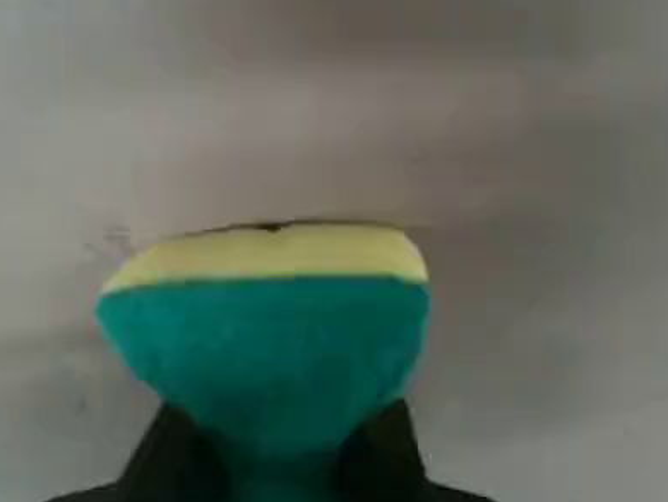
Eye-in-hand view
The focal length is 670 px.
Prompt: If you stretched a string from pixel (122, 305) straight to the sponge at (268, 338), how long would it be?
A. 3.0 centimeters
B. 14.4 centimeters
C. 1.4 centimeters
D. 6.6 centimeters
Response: A

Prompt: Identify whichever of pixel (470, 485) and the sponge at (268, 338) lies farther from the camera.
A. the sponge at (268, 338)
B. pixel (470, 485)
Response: B

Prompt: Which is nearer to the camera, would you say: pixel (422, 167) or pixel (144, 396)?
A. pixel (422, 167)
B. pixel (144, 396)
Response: A

